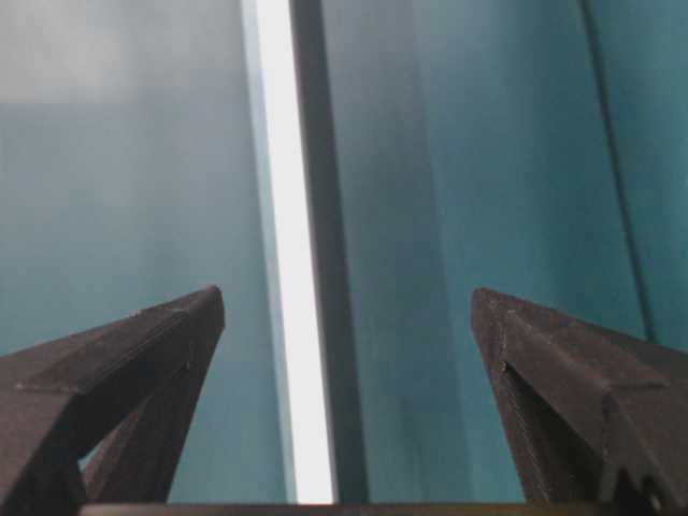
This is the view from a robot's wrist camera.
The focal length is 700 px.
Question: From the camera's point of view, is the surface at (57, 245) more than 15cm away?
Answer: yes

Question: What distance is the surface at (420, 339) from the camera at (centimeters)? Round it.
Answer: 35cm

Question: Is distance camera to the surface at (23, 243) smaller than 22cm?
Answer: no

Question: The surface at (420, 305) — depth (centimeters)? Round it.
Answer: 36cm

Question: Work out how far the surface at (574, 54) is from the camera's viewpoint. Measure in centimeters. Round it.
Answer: 37cm

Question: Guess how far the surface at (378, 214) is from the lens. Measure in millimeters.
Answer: 364mm

